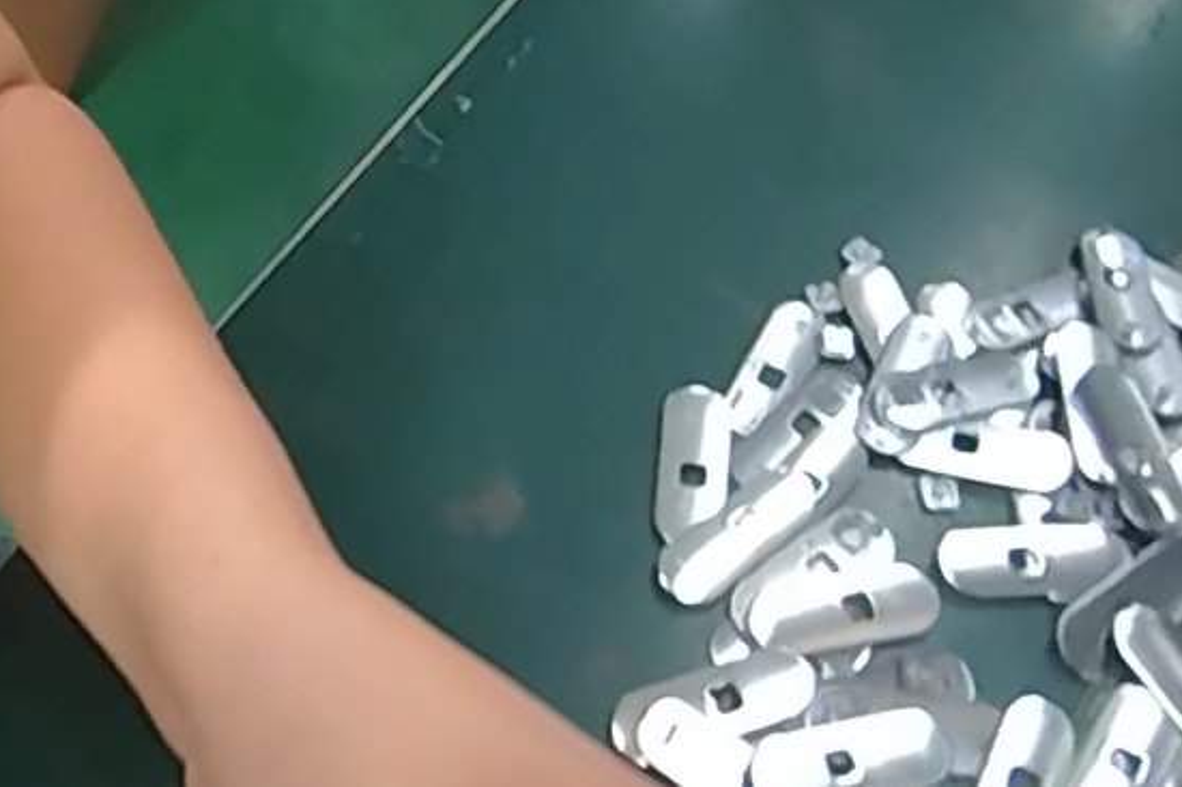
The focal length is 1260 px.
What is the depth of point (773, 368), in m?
0.37
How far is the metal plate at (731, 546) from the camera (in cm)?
33.8
